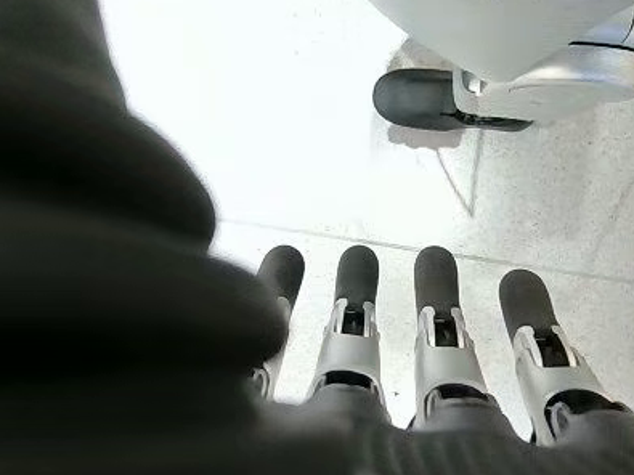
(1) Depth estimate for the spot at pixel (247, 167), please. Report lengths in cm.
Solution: around 58 cm
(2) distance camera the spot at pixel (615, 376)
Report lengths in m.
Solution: around 0.52 m
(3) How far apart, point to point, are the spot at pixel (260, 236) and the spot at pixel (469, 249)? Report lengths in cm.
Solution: around 25 cm
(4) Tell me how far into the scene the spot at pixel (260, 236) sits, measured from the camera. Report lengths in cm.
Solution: around 58 cm
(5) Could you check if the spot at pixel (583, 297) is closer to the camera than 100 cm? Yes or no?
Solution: yes
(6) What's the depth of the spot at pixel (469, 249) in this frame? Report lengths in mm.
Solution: around 539 mm
